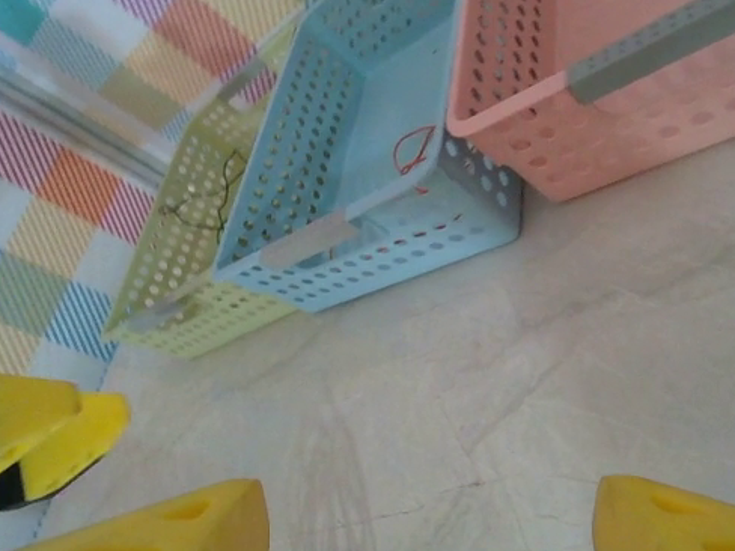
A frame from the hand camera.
Would taping a card over the left half of the image leave the green basket at (170, 309) mostly uncovered?
A. no
B. yes
A
Starting from the centre of the picture, which direction leads toward the pink basket at (615, 53), right or left?
A. right
B. left
A
